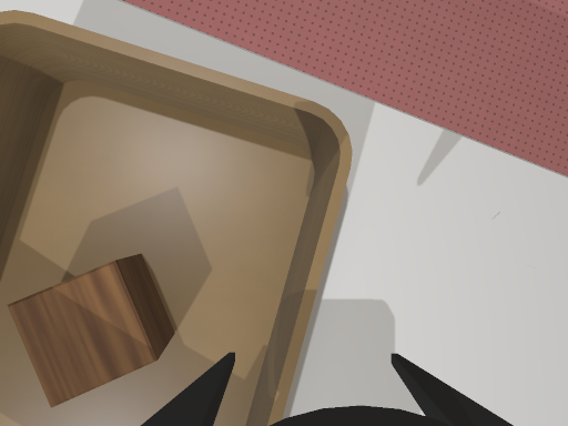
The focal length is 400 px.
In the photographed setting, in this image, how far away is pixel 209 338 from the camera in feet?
0.83

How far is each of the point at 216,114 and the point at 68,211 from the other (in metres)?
0.11

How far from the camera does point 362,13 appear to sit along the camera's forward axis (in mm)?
1080

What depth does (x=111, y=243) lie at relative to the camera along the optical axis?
0.25 m

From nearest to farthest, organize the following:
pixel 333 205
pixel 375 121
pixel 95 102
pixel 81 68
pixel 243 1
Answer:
pixel 333 205
pixel 81 68
pixel 95 102
pixel 375 121
pixel 243 1

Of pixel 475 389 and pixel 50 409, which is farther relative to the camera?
pixel 475 389

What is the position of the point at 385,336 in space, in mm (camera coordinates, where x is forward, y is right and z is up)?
(268, 68, -83)

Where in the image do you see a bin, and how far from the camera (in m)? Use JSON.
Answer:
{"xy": [169, 196], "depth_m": 0.253}

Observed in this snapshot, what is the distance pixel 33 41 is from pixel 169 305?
161 millimetres

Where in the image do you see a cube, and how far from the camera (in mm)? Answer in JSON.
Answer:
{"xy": [93, 327], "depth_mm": 195}

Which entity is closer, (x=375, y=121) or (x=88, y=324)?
(x=88, y=324)

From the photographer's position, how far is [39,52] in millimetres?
209

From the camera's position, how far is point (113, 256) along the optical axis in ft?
0.82

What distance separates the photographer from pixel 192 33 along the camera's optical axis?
262 millimetres

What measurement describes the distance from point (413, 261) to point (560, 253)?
108 mm

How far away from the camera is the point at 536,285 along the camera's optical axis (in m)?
0.28

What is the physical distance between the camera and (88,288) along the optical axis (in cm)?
19.5

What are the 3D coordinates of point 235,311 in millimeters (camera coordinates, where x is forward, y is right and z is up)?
(255, -31, -63)

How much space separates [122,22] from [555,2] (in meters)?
1.33
